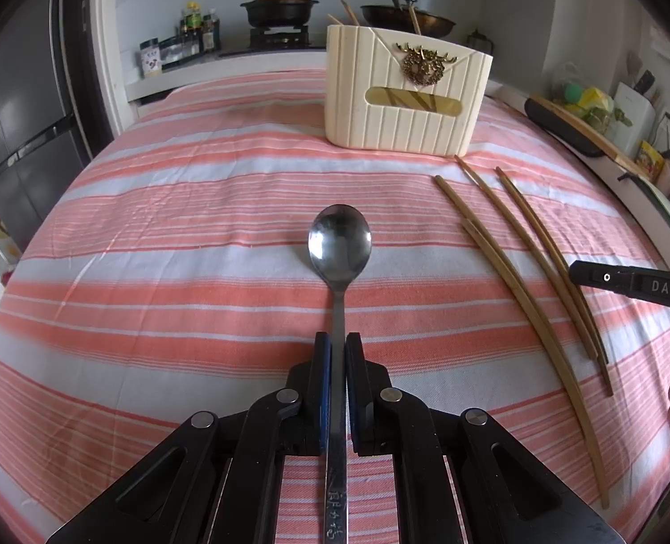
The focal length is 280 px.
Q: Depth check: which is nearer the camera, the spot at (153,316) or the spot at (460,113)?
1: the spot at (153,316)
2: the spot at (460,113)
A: 1
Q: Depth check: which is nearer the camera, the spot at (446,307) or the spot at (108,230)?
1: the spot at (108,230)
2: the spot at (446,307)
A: 2
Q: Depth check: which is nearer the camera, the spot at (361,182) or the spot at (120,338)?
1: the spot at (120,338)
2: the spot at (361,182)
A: 1
